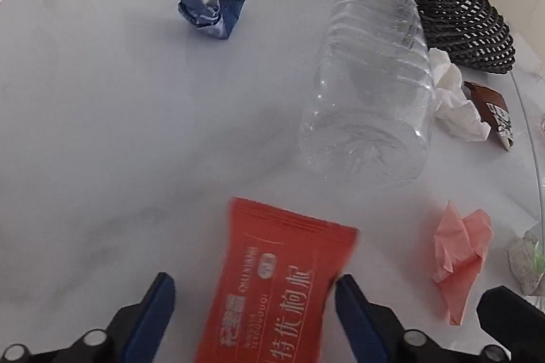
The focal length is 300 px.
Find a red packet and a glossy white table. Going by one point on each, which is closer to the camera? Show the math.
Red packet: pixel (271, 305), depth: about 10.8 cm
Glossy white table: pixel (77, 147), depth: about 14.2 cm
Comparison: 10.8 < 14.2
Closer: red packet
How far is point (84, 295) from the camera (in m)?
0.117
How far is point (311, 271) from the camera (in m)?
0.111
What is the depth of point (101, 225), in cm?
12.9
